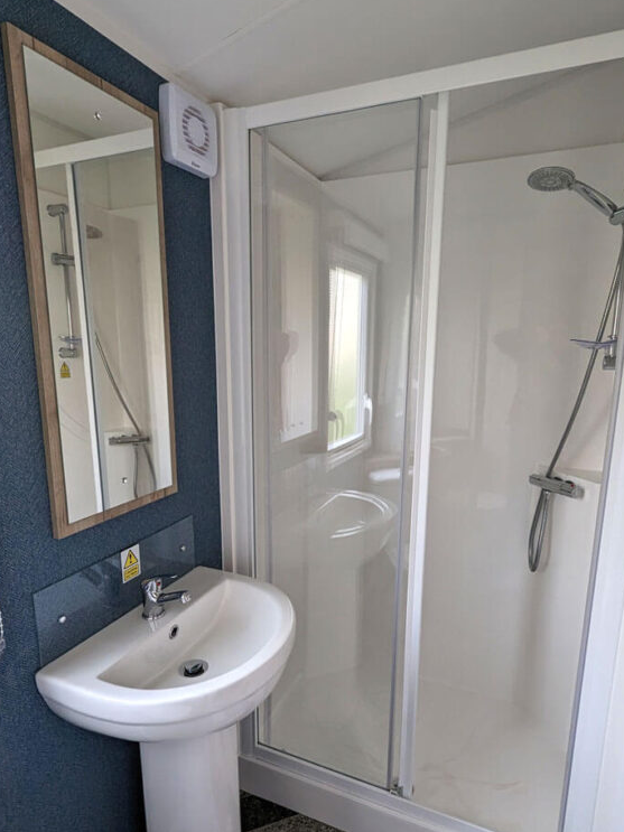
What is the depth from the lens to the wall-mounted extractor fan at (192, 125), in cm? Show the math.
Edges: (161, 84), (212, 178)
Real size parallel to the image plane ~ 28.8 cm
Size in the image = sqrt((212 - 161)**2 + (178 - 84)**2) = 107 px
Focal length ~ 560 px
Distance from the camera = focal length * real size / size in the image = 560 * 28.8 / 107 = 150.7 cm
